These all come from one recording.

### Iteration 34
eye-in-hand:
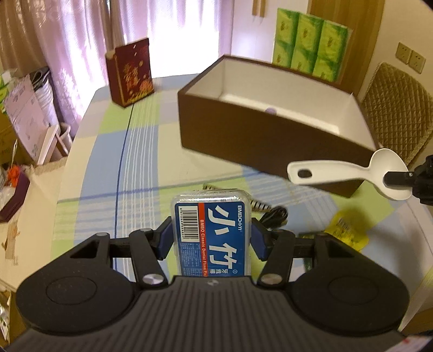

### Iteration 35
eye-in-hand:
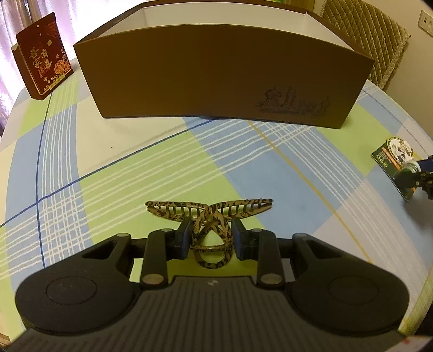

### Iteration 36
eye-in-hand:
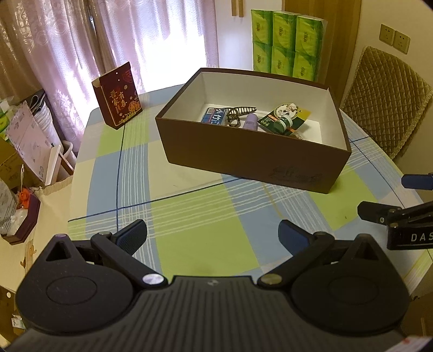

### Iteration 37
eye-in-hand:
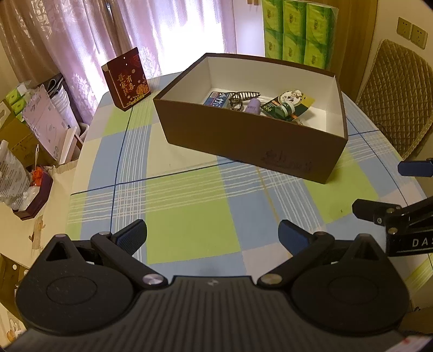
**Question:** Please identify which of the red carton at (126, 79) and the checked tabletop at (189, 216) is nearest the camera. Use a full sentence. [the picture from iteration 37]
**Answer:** In the comparison between the red carton at (126, 79) and the checked tabletop at (189, 216), the closer to the camera is the checked tabletop.

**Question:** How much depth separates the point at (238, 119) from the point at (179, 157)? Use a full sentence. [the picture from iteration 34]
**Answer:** How much farther the point at (179, 157) is than the point at (238, 119) from the camera: 0.08 m.

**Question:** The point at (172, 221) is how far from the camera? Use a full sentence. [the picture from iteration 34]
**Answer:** The distance from the camera to the point at (172, 221) is 0.12 m.

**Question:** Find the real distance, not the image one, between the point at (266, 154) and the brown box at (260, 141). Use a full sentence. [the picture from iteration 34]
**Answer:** The distance from the point at (266, 154) to the brown box at (260, 141) is 0.03 m.

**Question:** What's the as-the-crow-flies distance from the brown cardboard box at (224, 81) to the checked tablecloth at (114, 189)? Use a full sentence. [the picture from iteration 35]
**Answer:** In the real scene, the brown cardboard box at (224, 81) and the checked tablecloth at (114, 189) are separated by 0.16 m, point to point.

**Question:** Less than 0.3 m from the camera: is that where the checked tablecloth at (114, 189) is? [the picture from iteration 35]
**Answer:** Yes

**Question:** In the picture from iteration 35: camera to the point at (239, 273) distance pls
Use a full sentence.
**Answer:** From where the picture was taken, the point at (239, 273) is about 0.14 m away.

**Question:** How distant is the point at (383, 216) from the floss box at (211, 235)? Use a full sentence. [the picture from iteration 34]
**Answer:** A straight line from the floss box at (211, 235) to the point at (383, 216) would be 0.37 m long.

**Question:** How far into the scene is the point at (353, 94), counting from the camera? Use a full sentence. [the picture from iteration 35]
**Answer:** The image puts the point at (353, 94) at a depth of 0.19 m.

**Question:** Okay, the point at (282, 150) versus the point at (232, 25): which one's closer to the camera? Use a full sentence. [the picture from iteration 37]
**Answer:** Comparing the point at (282, 150) and the point at (232, 25), the smaller distance from the camera belongs to the point at (282, 150).

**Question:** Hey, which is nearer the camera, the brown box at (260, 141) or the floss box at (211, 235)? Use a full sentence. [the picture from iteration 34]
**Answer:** Of the brown box at (260, 141) and the floss box at (211, 235), nearest the camera position is the floss box.

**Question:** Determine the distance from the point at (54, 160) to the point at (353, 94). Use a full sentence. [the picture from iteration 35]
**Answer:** Measured point to point, the point at (54, 160) and the point at (353, 94) are 0.39 m apart.

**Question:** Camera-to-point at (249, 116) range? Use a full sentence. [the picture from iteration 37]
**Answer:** Along the camera's viewing axis, the point at (249, 116) is 0.29 m out.

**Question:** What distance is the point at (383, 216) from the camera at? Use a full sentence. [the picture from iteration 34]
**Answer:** The estimated depth of the point at (383, 216) from the camera is 0.28 m.

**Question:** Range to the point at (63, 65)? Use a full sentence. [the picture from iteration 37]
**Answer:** The distance from the camera to the point at (63, 65) comes out to 1.06 m.

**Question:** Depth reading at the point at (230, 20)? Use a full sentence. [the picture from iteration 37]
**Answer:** From the lens, the point at (230, 20) is about 1.15 m away.

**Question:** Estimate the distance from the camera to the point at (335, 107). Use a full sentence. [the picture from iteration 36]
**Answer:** Along the camera's viewing axis, the point at (335, 107) is 0.35 m out.

